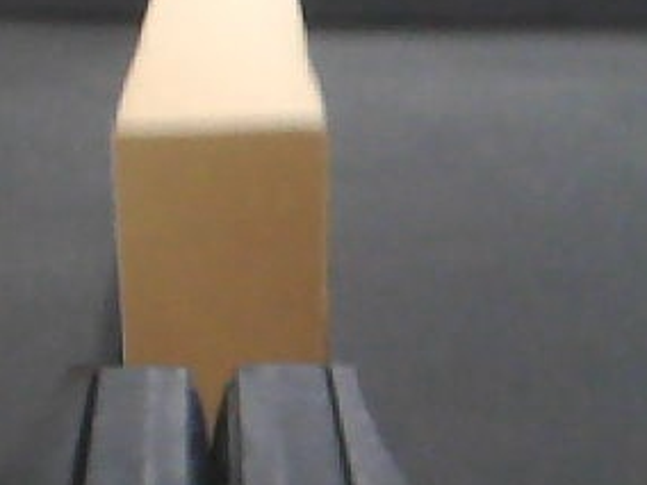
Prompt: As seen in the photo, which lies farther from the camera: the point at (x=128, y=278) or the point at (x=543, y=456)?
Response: That's the point at (x=543, y=456).

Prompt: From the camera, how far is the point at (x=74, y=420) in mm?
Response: The depth is 114 mm.

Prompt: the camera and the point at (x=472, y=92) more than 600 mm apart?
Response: yes

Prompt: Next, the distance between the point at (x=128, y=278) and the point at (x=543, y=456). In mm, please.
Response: My estimate is 192 mm.

